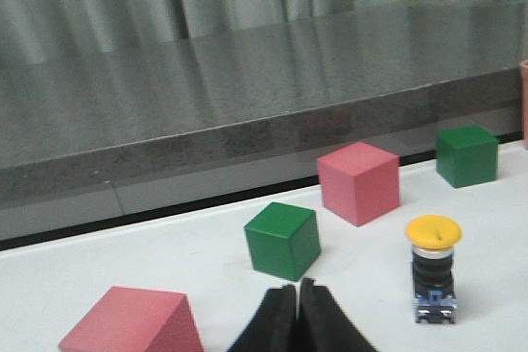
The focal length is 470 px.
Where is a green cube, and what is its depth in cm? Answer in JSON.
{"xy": [281, 234], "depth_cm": 39.8}
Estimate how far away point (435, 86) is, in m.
0.53
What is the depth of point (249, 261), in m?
0.45
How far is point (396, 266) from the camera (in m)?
0.42
